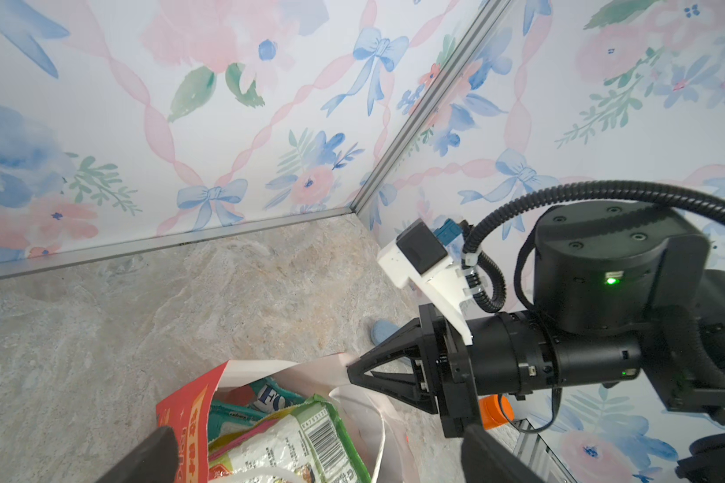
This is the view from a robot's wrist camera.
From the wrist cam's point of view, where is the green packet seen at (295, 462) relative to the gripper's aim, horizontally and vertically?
2.0 centimeters left and 14.8 centimeters down
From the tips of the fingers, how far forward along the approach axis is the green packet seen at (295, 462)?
8.8 centimeters
